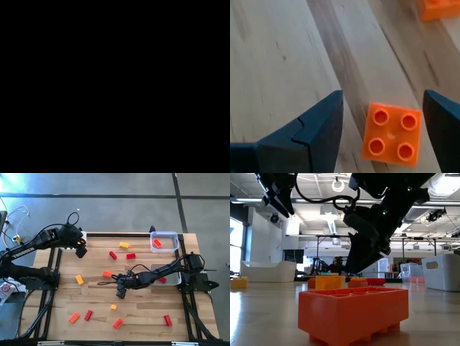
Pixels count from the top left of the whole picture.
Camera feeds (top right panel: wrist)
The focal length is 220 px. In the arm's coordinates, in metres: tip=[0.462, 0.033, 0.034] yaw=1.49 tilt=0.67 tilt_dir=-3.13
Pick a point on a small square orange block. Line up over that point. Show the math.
Small square orange block: pixel (391, 132)
Going straight down, the gripper lands at: (385, 103)
Gap right in the picture ≈ 0.003 m
Gap up in the picture ≈ -0.016 m
Picture right, in the arm's axes = (cos(yaw), sin(yaw)) = (cos(1.49), sin(1.49)) = (0.081, 0.997)
Picture up, in the arm's axes = (-sin(yaw), cos(yaw)) = (-0.997, 0.081)
Move = gap right × picture right + gap up × picture up = 0.003 × (0.081, 0.997) + (-0.016) × (-0.997, 0.081) = (0.016, 0.002) m
Target = tip + move = (0.462, 0.033) + (0.016, 0.002) = (0.478, 0.035) m
Distance to move = √(0.016² + 0.002²) = 0.016 m
Lined up before the move (within 0.02 m)? 0.016 < 0.02, so yes
